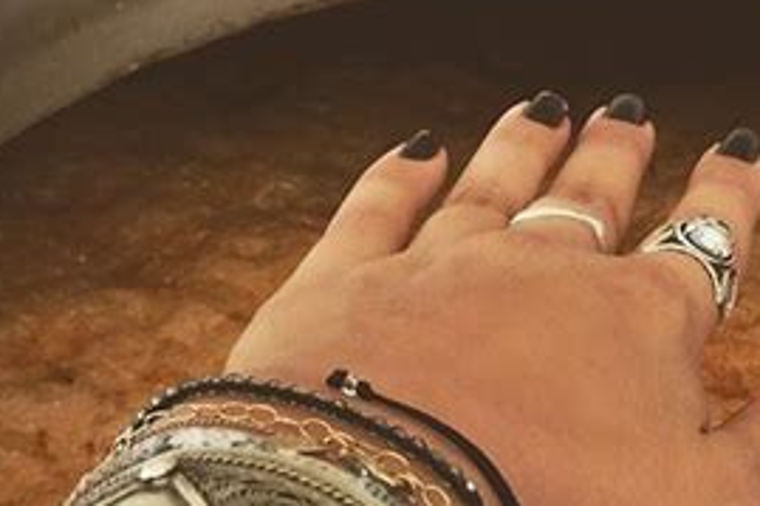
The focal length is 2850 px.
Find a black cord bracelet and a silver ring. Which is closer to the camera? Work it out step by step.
Black cord bracelet: at (408, 448), depth: about 43.5 cm
Silver ring: at (704, 253), depth: about 52.0 cm
Compare the depths: 43.5 < 52.0
Closer: black cord bracelet
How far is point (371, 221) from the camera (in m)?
0.521
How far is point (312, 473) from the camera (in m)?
0.421
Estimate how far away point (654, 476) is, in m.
0.469
